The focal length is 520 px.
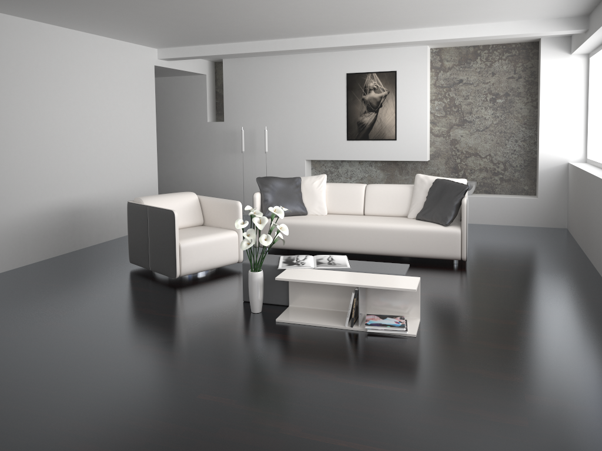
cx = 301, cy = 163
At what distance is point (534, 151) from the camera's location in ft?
23.4

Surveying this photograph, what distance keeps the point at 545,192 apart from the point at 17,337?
623 cm

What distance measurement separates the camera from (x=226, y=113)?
8452 millimetres

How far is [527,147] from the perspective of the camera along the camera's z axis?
717 centimetres

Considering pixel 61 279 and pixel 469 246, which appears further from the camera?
pixel 469 246

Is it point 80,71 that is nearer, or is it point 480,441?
point 480,441

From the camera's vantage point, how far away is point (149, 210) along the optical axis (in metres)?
4.79

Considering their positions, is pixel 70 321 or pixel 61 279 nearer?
pixel 70 321

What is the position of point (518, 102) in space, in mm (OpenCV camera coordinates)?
(3018, -846, 7173)

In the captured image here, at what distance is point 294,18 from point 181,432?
4.11 m

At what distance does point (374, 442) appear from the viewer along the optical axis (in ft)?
7.33

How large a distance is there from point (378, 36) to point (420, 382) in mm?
4371

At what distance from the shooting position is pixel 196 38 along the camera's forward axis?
6482 millimetres

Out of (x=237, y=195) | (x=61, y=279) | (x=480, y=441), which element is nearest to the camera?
(x=480, y=441)

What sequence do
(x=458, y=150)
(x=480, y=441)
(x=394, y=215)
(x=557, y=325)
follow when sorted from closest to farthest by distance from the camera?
(x=480, y=441) < (x=557, y=325) < (x=394, y=215) < (x=458, y=150)

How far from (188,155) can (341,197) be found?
12.2 ft

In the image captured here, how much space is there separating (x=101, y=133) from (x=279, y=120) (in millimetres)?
2816

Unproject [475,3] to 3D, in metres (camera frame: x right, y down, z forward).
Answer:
(1.63, -1.49, 4.83)

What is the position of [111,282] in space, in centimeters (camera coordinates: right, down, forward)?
(-170, 107, 465)

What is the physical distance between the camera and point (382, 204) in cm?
579

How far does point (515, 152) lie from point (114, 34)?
550cm

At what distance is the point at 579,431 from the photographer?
2292 millimetres

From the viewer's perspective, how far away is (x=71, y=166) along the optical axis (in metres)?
5.82
